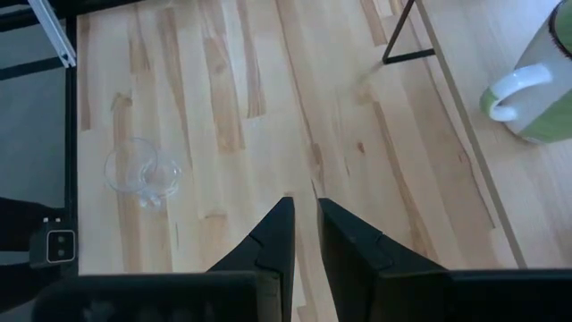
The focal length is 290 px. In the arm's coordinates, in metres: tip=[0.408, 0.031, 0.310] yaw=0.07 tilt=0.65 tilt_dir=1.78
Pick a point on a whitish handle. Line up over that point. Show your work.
Whitish handle: at (533, 75)
Where the gripper would land: (314, 236)
Error right in the picture ≈ 0.172 m
Error up in the picture ≈ 0.113 m
Picture right, in the arm's axes = (cos(yaw), sin(yaw)) = (cos(0.07), sin(0.07)) = (0.998, 0.070)
Picture up, in the arm's axes = (-sin(yaw), cos(yaw)) = (-0.070, 0.998)
Move = error right × picture right + error up × picture up = 0.172 × (0.998, 0.070) + 0.113 × (-0.070, 0.998) = (0.164, 0.125) m
New position = tip + move = (0.408, 0.031) + (0.164, 0.125) = (0.572, 0.156) m
Length of the move = √(0.164² + 0.125²) = 0.206 m
Lined up before moving (within 0.02 m)? 0.206 ≥ 0.02, so no
